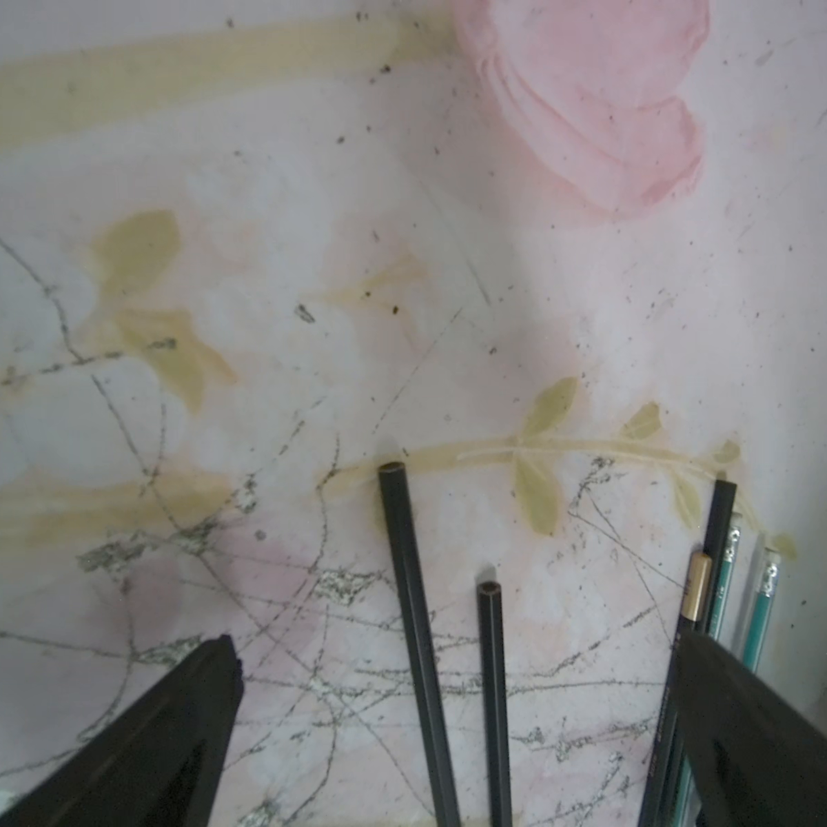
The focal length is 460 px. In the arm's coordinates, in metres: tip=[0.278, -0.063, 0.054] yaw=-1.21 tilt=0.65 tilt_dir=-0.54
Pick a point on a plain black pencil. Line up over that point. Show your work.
Plain black pencil: at (394, 489)
Spot straight below the gripper: (386, 588)
Error right in the picture ≈ 0.000 m
Error up in the picture ≈ 0.027 m
Picture right, in the arm's axes = (cos(yaw), sin(yaw)) = (cos(-1.21), sin(-1.21)) = (0.353, -0.936)
Picture up, in the arm's axes = (-sin(yaw), cos(yaw)) = (0.936, 0.353)
Move = error right × picture right + error up × picture up = 0.000 × (0.353, -0.936) + 0.027 × (0.936, 0.353) = (0.025, 0.010) m
Goal = tip + move = (0.278, -0.063) + (0.025, 0.010) = (0.303, -0.053) m
Distance to move = √(0.025² + 0.010²) = 0.027 m
Lined up before the move (within 0.02 m)? 0.027 ≥ 0.02, so no
